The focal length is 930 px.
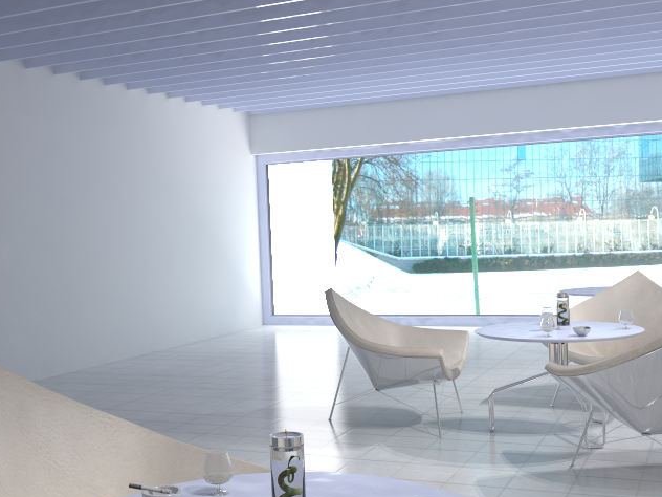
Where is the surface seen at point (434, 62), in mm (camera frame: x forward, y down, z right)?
(8118, -1594, 879)

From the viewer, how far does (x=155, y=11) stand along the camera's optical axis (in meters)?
5.91

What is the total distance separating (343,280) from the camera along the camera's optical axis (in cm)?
1232

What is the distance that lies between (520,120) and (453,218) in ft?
7.69

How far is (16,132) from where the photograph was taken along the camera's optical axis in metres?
7.06

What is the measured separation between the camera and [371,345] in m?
4.81

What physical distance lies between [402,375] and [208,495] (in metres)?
2.99

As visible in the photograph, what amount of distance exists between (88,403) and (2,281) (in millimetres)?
1392

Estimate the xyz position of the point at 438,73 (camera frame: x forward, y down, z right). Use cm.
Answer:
(883, -163, 100)

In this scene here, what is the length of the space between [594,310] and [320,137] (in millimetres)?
5148

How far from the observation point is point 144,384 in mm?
6817

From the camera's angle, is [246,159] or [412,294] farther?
[412,294]

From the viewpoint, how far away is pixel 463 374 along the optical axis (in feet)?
22.3

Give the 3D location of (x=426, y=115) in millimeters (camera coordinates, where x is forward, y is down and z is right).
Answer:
(9993, -1401, 1008)

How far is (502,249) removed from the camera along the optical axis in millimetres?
11533

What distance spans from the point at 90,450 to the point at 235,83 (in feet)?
20.5

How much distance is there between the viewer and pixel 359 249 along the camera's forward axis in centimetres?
1222

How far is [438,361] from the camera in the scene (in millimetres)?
4724

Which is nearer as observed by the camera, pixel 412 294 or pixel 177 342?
pixel 177 342

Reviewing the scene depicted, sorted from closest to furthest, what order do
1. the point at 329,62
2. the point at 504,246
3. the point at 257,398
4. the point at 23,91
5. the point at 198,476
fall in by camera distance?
the point at 198,476 → the point at 257,398 → the point at 23,91 → the point at 329,62 → the point at 504,246

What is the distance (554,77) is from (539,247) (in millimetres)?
2796

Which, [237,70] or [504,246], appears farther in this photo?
[504,246]

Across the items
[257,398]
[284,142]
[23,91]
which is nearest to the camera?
[257,398]
